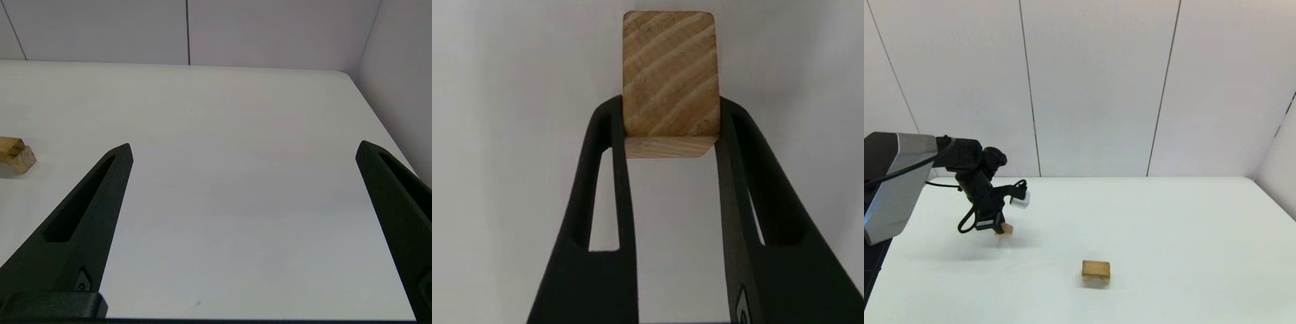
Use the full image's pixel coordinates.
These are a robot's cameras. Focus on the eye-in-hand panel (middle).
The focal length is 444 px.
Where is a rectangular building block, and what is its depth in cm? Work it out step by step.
Position in the image: (669, 77)
Edges: (623, 84), (718, 84)
Apparent size = 718 - 623 = 95 px
True size ~ 2.4 cm
Distance from the camera = focal length * true size / apparent size = 444 * 2.4 / 95 = 11.2 cm
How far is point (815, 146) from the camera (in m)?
0.159
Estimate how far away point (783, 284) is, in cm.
7.4
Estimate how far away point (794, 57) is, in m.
0.143
